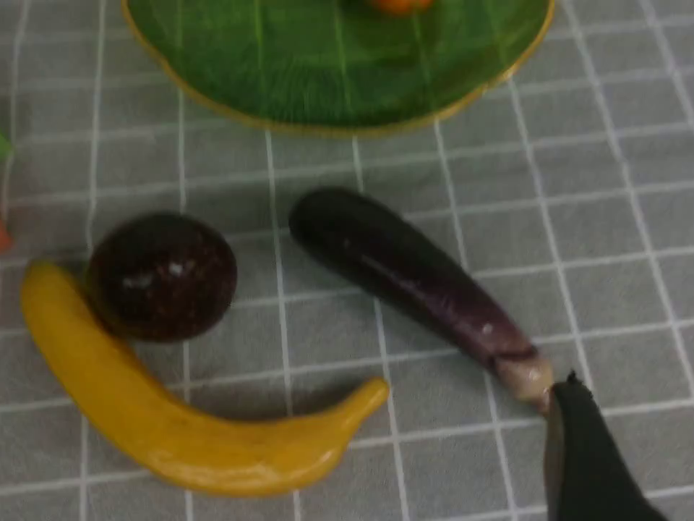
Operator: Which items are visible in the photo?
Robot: A banana, a long eggplant, a dark round fruit or vegetable, a green dish with a gold-coloured rim and partly visible orange objects are in view.
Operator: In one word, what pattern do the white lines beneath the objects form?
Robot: Grid
Operator: Tell me how far into the scene the spot at <324, 328> sits, measured from the camera. Answer in a sentence.
Robot: Along the camera's viewing axis, the spot at <324, 328> is 0.327 metres out.
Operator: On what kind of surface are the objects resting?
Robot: The objects are resting on a flat grey surface.
